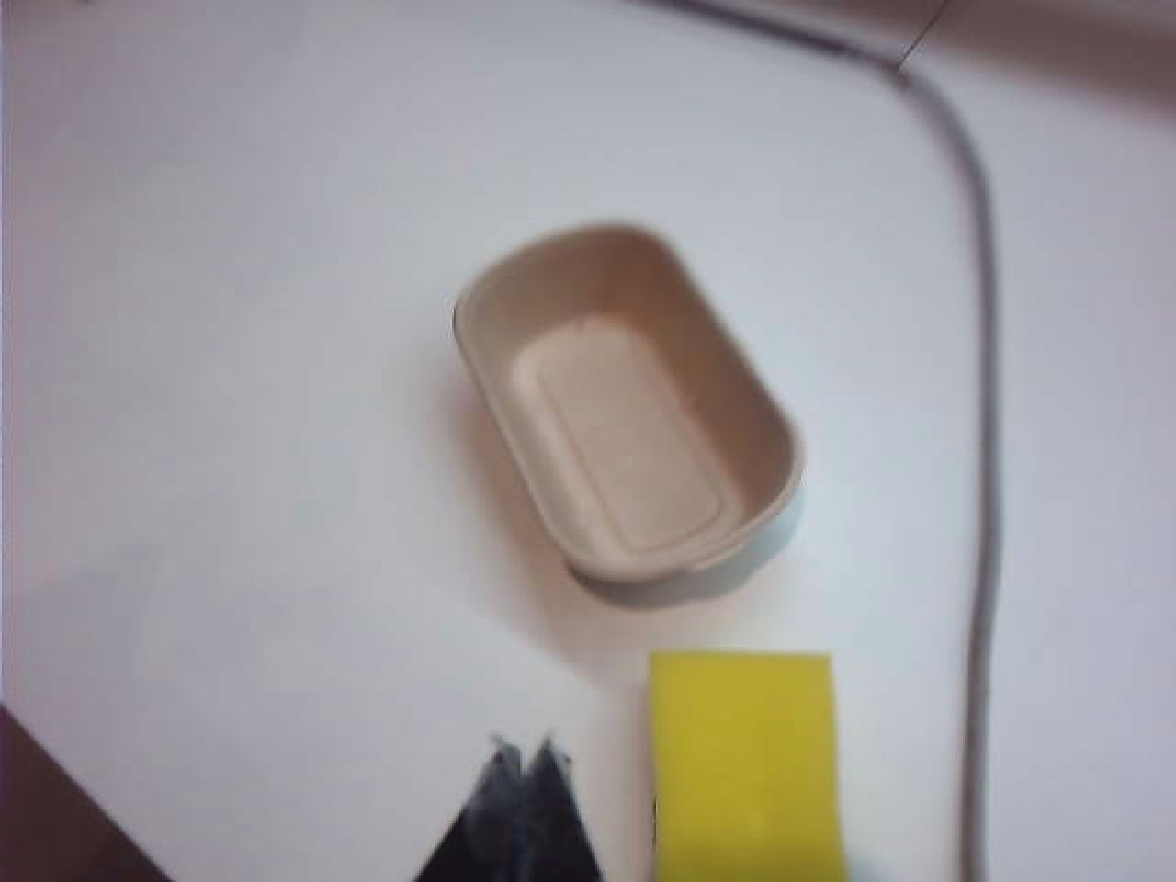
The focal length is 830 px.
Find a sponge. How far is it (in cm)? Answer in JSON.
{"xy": [743, 768], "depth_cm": 28.9}
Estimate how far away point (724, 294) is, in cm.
44.7
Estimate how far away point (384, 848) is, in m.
0.322
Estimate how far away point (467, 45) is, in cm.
60.1
